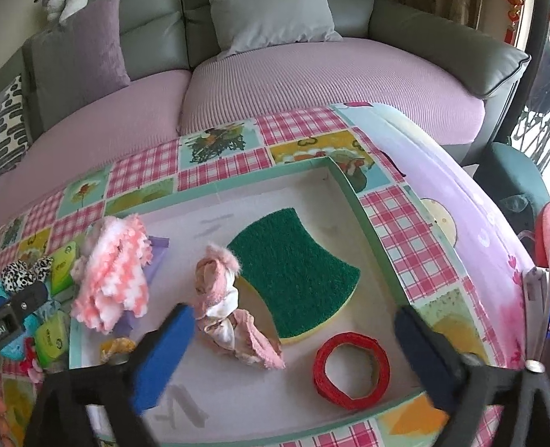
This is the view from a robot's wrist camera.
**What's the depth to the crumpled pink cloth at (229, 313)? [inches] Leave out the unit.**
6.2

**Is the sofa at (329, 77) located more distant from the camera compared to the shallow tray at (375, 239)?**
Yes

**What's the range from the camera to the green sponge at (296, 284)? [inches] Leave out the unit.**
6.9

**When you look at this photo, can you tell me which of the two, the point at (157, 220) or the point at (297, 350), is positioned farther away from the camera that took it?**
point at (157, 220)

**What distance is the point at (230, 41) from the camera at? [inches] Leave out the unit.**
24.2

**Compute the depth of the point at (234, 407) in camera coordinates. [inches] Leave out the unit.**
5.9

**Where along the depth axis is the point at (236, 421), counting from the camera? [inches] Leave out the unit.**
5.7

